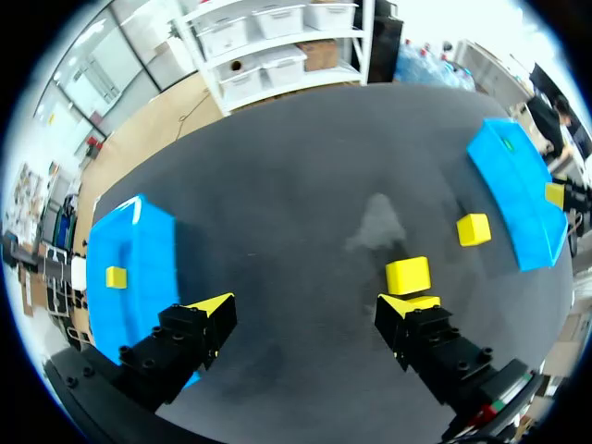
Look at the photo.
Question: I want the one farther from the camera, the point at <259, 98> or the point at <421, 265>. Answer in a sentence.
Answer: Seen from the camera, of the point at <259, 98> and the point at <421, 265> the further one is the point at <259, 98>.

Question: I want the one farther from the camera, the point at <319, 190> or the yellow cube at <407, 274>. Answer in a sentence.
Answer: Seen from the camera, of the point at <319, 190> and the yellow cube at <407, 274> the further one is the point at <319, 190>.

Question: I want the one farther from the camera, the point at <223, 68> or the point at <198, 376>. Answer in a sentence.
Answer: Seen from the camera, of the point at <223, 68> and the point at <198, 376> the further one is the point at <223, 68>.

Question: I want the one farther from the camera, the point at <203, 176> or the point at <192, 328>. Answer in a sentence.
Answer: Seen from the camera, of the point at <203, 176> and the point at <192, 328> the further one is the point at <203, 176>.

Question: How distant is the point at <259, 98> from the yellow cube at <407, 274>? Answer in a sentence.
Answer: A string stretched from the yellow cube at <407, 274> to the point at <259, 98> would measure 146.3 cm.

